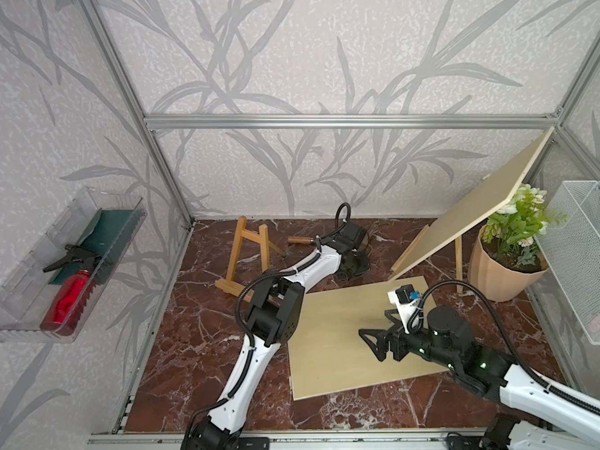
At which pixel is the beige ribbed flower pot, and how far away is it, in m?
(499, 270), 0.869 m
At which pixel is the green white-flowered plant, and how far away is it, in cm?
(517, 227), 84.0 cm
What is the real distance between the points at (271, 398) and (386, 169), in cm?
77.8
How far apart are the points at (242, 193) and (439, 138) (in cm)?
68.7
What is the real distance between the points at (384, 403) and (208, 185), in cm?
88.3
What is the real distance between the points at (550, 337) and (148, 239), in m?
1.24
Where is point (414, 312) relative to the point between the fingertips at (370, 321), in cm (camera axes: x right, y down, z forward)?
7.4, -4.1, -10.0
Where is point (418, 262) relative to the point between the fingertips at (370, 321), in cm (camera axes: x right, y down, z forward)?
12.5, -13.1, 7.0
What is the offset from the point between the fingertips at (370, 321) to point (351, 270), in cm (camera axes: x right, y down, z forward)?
-3.2, -10.4, 18.4
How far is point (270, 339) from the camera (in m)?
0.64
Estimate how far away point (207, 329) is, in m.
0.95
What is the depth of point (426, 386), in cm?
85.7
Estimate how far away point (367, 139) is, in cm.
103.8
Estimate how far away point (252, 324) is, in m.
0.66
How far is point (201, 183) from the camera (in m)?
1.15
